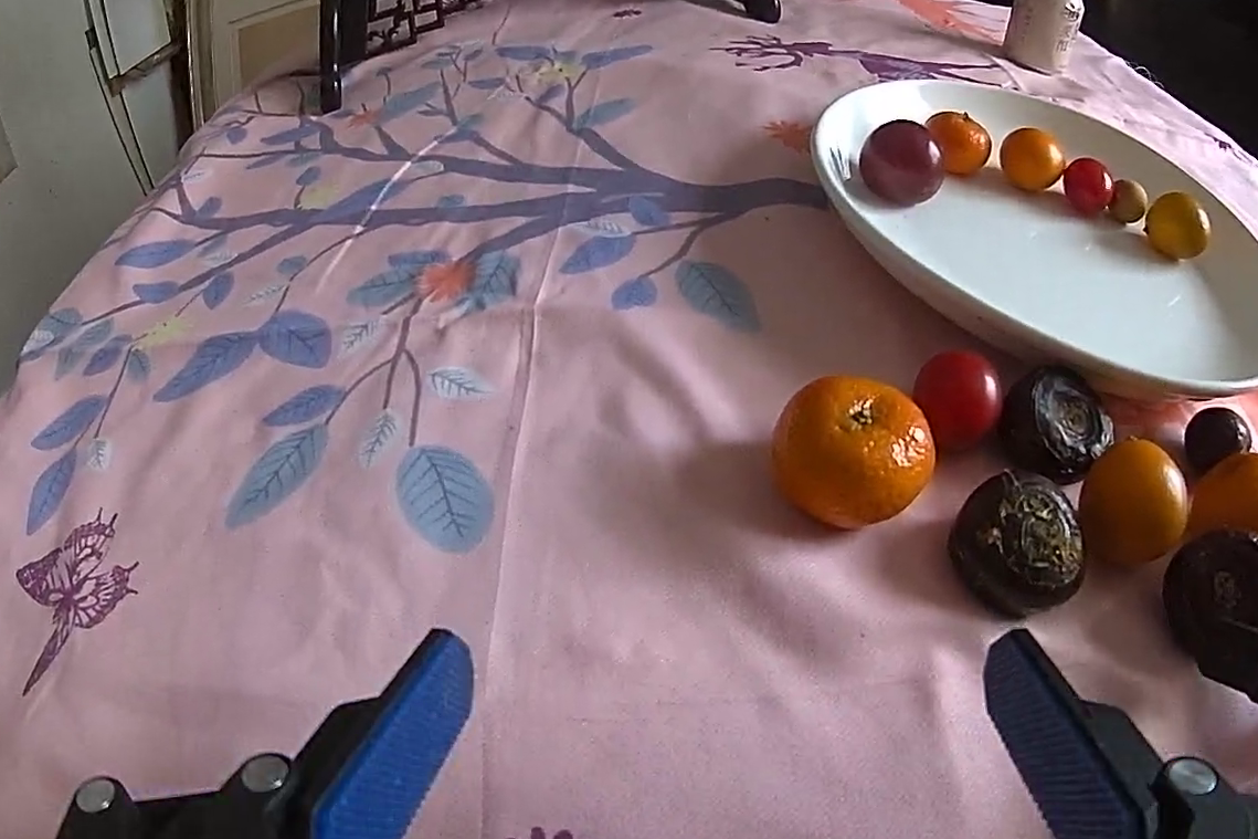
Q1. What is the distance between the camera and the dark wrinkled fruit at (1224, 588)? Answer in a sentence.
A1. Along the camera's viewing axis, the dark wrinkled fruit at (1224, 588) is 6.3 in out.

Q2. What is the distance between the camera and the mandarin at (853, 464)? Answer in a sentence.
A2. Along the camera's viewing axis, the mandarin at (853, 464) is 6.9 in out.

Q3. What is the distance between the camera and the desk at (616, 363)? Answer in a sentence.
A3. Along the camera's viewing axis, the desk at (616, 363) is 9.1 in out.

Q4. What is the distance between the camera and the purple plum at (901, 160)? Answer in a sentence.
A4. Along the camera's viewing axis, the purple plum at (901, 160) is 11.0 in out.

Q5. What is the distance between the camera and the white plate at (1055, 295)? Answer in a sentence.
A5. Along the camera's viewing axis, the white plate at (1055, 295) is 10.5 in out.

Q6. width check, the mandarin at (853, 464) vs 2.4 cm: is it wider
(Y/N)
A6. Y

